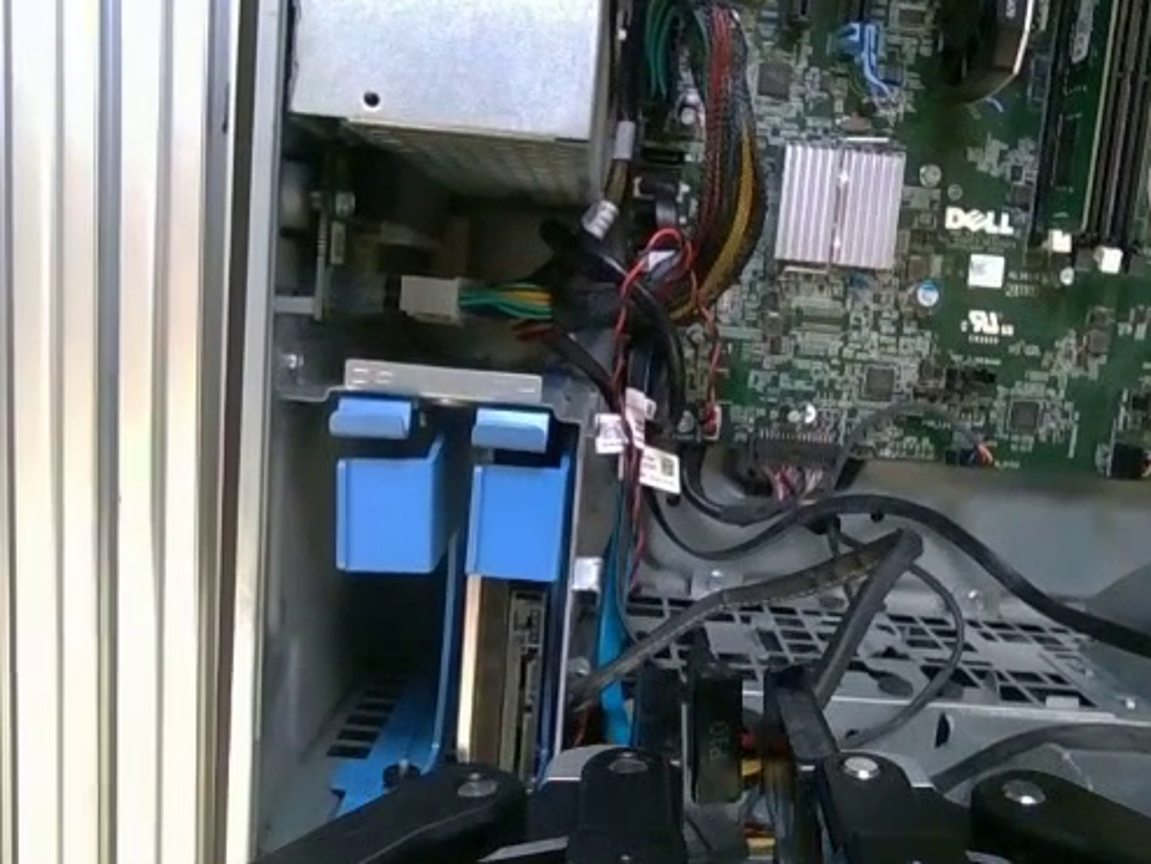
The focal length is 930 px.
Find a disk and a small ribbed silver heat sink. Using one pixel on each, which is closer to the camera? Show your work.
Disk: at (517, 669), depth ≈ 21.9 cm
Small ribbed silver heat sink: at (836, 206), depth ≈ 32.8 cm
Depths: 21.9 < 32.8
Closer: disk
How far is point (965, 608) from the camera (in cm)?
36.5
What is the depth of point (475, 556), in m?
0.208
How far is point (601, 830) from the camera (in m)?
0.093
